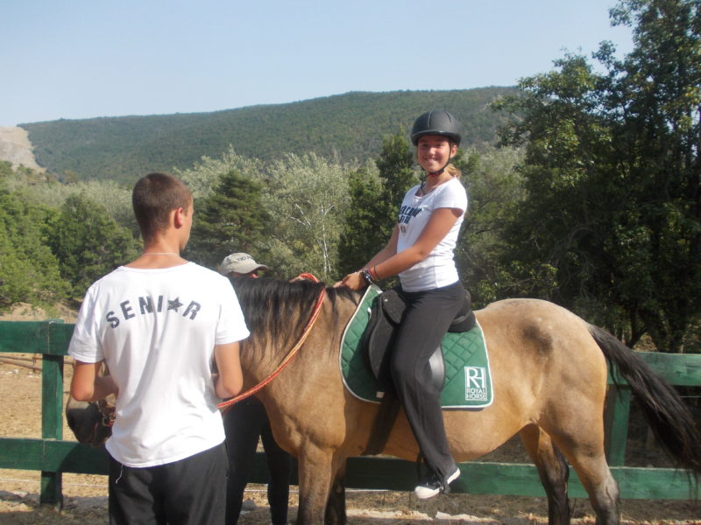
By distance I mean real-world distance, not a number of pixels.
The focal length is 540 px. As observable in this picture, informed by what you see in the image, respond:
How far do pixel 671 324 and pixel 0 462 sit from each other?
10.4 meters

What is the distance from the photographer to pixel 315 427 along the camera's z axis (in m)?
2.80

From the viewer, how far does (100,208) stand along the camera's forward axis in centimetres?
4369

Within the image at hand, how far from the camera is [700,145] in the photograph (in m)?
10.0

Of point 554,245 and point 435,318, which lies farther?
point 554,245

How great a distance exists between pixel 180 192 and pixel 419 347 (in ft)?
4.90

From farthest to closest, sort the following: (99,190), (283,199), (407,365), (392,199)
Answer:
(99,190)
(283,199)
(392,199)
(407,365)

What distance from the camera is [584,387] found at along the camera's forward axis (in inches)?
123

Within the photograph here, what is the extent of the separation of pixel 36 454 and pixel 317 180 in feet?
117

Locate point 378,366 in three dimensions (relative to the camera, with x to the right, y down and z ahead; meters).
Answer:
(0.15, 0.55, 2.84)

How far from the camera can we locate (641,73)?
10.6m

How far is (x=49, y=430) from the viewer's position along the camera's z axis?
397 centimetres

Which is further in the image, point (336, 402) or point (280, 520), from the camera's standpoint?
point (280, 520)

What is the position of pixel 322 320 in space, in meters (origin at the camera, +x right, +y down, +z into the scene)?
(-0.16, 0.33, 3.00)

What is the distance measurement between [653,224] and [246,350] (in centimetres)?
947

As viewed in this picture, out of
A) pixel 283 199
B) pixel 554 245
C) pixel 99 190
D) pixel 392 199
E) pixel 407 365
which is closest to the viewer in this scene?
pixel 407 365

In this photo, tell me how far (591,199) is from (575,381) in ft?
29.0

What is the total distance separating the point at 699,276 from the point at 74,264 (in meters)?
41.8

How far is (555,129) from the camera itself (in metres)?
11.2

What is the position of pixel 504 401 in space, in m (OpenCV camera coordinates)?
(0.88, 0.80, 3.09)

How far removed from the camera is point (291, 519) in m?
4.06

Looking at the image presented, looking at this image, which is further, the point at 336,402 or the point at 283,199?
the point at 283,199

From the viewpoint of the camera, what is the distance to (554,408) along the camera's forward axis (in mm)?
3133
